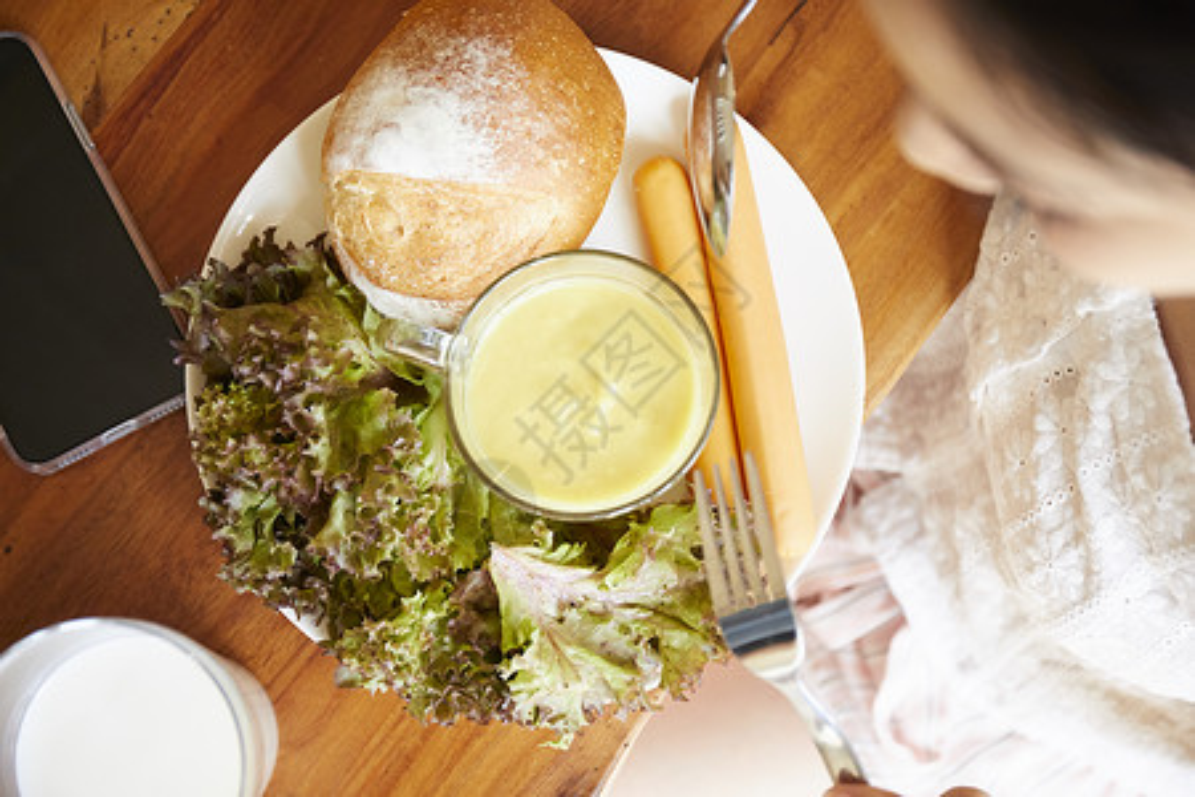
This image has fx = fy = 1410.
- How wide should I open the fingers to get around the fork? (in millimetres) A rough figure will do.
= 25
- what is distance between the white ceramic plate at 620,232 and the fork tine at 766,530
(in millimetres) A rough figure will do.
= 133
- Can the hand, opened 50 millimeters, get around the yellow smoothie?
= no
- How long is the fork tine at 766,530 in actual size? (in millimetres) A rough figure will do.
= 49
- How wide should I open the fingers to get around the glass rim at 694,346? (in millimetres) A rough figure will do.
= 95
